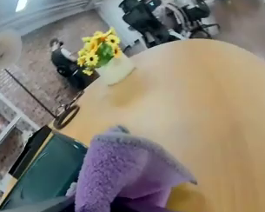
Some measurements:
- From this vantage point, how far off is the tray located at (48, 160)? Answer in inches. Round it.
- The camera is separated from the tray located at (48, 160) by 6 in.
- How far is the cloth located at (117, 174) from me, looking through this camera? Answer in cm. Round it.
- In camera coordinates, the cloth located at (117, 174) has a depth of 7 cm.
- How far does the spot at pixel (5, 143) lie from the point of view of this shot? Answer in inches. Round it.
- Along the camera's viewing axis, the spot at pixel (5, 143) is 57 in out.
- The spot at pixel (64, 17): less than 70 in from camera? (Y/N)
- N.
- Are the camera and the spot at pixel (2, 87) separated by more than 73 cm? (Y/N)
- Y.
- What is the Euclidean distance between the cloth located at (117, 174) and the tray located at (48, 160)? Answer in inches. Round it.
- The 3D distance between the cloth located at (117, 174) and the tray located at (48, 160) comes to 6 in.
